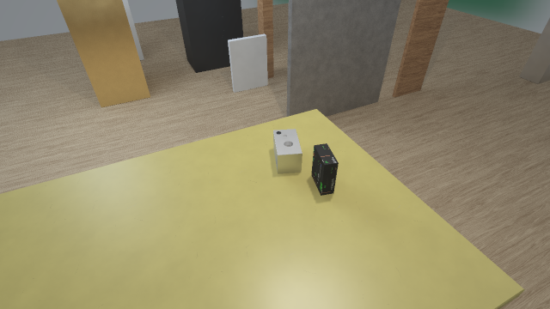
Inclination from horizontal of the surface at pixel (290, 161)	90 degrees
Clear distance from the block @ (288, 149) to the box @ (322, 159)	0.03 metres
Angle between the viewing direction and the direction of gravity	51 degrees
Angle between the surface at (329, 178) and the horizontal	90 degrees
